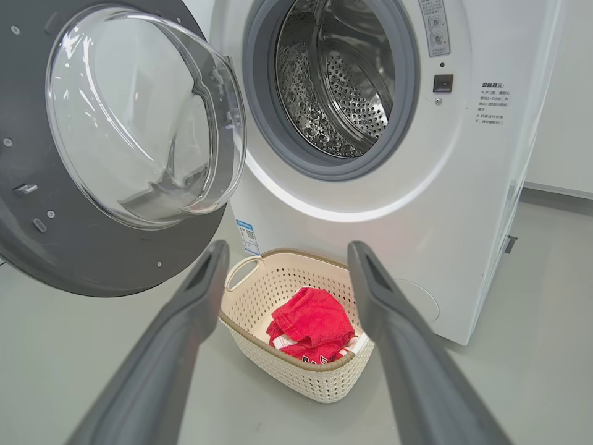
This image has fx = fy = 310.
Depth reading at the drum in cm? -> Approx. 52.8 cm
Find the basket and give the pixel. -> 306,377
